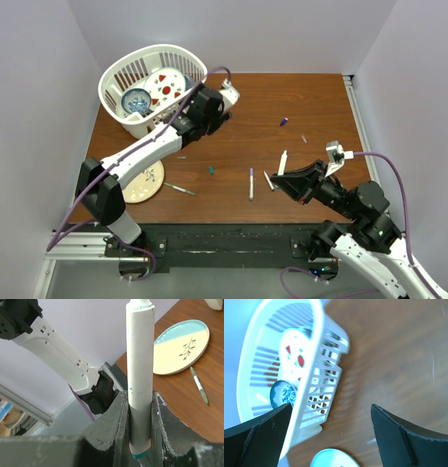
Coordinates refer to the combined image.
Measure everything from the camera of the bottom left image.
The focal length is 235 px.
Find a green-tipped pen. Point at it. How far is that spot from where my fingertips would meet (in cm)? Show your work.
Where the fingertips would meet: at (140, 396), depth: about 14.9 cm
Green-tipped pen: at (139, 341), depth: about 10.5 cm
Forward = object depth - fingertip depth = 10.5 - 14.9 = -4.4 cm
Right of the fingertips: about 0.0 cm
Down from the fingertips: about -3.0 cm
Total distance = sqrt(forward^2 + right^2 + down^2) = sqrt((-4.4)^2 + 0.0^2 + (-3.0)^2) = 5.3 cm
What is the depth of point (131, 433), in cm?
12.7
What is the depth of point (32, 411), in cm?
83.1
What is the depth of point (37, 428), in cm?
90.1
